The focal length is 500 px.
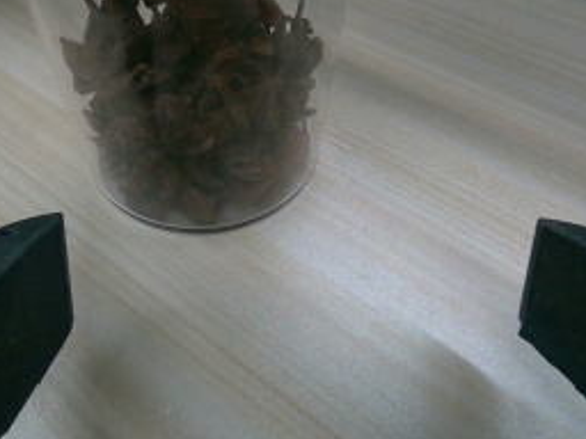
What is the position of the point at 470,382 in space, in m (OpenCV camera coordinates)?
(0.037, 0.035, 0.110)

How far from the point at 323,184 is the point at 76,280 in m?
0.068

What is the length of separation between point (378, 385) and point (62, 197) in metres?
0.090

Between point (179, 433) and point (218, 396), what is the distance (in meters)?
0.010

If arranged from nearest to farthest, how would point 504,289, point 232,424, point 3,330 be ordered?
point 3,330, point 232,424, point 504,289

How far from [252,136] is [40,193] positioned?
0.063 meters

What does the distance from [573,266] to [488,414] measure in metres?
0.042

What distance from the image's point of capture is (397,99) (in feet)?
0.518

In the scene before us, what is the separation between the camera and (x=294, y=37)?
0.092m

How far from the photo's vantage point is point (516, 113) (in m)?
0.158

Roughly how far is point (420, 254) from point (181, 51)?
0.076 metres

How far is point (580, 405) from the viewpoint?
0.109 meters

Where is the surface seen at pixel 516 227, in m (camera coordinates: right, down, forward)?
(0.057, 0.002, 0.134)

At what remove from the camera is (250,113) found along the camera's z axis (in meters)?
0.099

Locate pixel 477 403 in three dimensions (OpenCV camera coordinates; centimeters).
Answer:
(3.8, 3.8, 10.7)

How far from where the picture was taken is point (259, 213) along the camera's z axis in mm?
125

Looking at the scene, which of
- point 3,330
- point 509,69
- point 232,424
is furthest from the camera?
point 509,69

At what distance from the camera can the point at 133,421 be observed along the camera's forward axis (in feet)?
0.320

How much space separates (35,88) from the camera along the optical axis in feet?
0.486

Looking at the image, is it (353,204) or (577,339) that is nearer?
(577,339)

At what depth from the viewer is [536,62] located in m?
0.173

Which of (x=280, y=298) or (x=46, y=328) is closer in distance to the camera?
(x=46, y=328)

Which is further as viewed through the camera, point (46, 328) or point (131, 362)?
point (131, 362)
